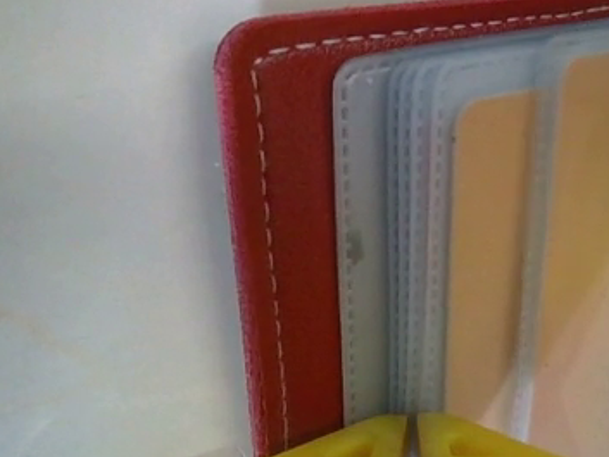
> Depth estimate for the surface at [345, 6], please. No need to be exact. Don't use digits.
Eight centimetres.
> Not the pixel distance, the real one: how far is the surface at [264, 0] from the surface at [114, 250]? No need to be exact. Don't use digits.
Three centimetres.
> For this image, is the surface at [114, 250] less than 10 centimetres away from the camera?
Yes.
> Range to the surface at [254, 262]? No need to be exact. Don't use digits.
Eight centimetres.
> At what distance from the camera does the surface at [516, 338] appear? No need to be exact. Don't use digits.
Nine centimetres.
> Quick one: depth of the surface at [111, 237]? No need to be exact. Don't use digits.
Seven centimetres.
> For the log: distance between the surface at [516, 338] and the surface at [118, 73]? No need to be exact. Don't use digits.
Six centimetres.
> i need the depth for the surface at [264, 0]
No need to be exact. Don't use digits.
Seven centimetres.
